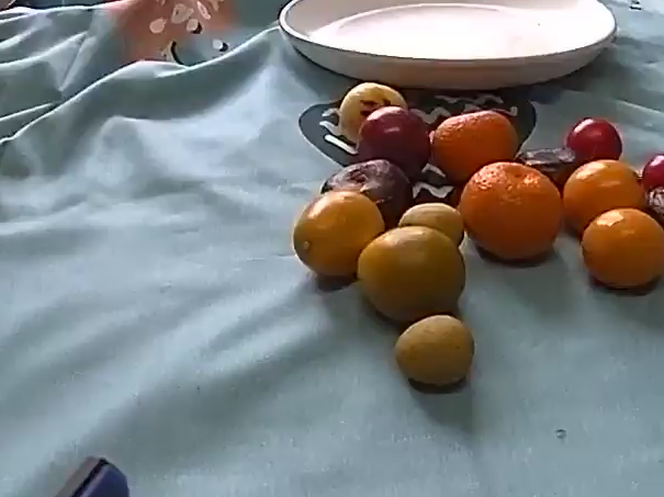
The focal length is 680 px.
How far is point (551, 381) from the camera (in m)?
0.244
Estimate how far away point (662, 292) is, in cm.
28.1
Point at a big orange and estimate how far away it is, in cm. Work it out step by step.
Position in the image: (511, 210)
Opposite edges: (461, 195), (559, 227)
Span in the image = √((559 − 461)² + (227 − 195)²) = 103 px
Actual span ≈ 4.5 cm
Depth = focal length × actual span / span in the image = 680 × 4.5 / 103 = 29.7 cm
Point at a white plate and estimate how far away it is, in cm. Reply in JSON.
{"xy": [427, 26], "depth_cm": 53.7}
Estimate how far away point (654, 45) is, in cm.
49.5
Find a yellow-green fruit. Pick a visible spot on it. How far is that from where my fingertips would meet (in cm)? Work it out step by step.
Where the fingertips would meet: at (398, 446), depth ≈ 13.1 cm
Yellow-green fruit: at (432, 348), depth ≈ 23.7 cm
Forward = object depth − fingertip depth = 23.7 − 13.1 = 10.6 cm
Right of the fingertips ≈ 1.2 cm
Down from the fingertips ≈ -0.7 cm
Total distance = √(forward² + right² + down²) = √(10.6² + 1.2² + (-0.7)²) = 10.7 cm
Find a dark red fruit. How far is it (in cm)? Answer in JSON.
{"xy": [592, 139], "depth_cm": 35.5}
